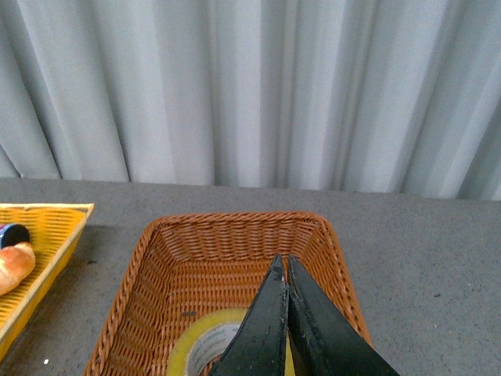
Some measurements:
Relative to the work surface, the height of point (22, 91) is 18 centimetres.
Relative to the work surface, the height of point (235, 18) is 29 centimetres.
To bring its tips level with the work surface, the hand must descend 25 centimetres.
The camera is 32 centimetres above the work surface.
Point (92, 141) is 10 centimetres above the work surface.
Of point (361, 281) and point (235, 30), point (235, 30) is higher.
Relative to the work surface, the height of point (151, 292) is 3 centimetres.
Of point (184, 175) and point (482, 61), point (184, 175) is lower.
